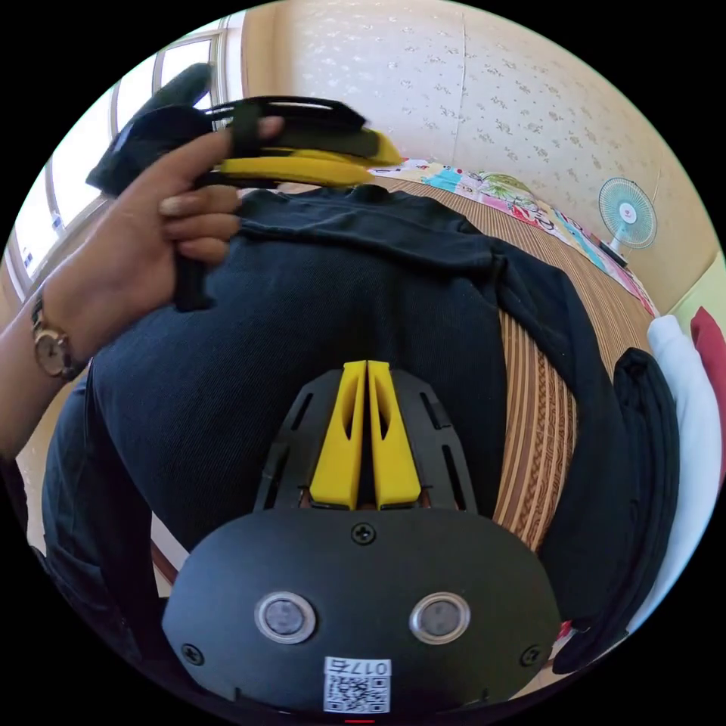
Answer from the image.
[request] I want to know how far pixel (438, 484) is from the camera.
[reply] About 61 millimetres.
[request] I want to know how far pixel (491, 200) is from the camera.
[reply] About 595 millimetres.
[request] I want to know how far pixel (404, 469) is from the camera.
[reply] About 67 millimetres.
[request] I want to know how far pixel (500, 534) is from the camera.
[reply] About 40 millimetres.
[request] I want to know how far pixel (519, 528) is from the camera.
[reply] About 106 millimetres.
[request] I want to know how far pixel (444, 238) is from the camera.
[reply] About 250 millimetres.
